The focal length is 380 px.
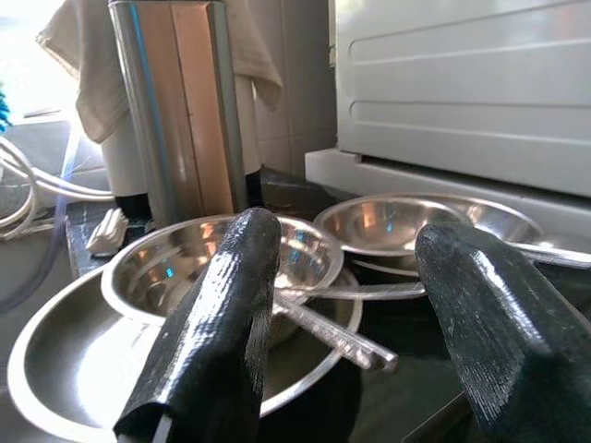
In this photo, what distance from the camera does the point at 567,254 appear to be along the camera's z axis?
22.6cm

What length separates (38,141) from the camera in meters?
0.51

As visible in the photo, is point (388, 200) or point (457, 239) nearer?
point (457, 239)

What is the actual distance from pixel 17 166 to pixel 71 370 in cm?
34.8

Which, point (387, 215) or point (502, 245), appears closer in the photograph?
point (502, 245)

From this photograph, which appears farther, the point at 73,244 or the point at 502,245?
the point at 73,244

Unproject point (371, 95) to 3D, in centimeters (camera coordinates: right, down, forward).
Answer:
(10.7, -16.6, 51.5)

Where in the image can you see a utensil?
[336,336]

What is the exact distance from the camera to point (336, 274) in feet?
0.70

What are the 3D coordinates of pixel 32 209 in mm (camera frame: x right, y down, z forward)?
(-294, -5, 413)

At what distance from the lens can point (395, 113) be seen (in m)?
0.49

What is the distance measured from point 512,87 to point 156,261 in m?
0.36

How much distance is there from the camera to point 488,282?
0.07 metres

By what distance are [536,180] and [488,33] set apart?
0.15 m

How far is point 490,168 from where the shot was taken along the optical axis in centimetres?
39.6

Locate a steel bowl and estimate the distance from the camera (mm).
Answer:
[185,262], 272 mm

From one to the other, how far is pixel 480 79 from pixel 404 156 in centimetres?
13.6

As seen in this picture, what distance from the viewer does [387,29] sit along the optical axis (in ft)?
1.53

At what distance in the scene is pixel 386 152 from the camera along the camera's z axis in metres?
0.52
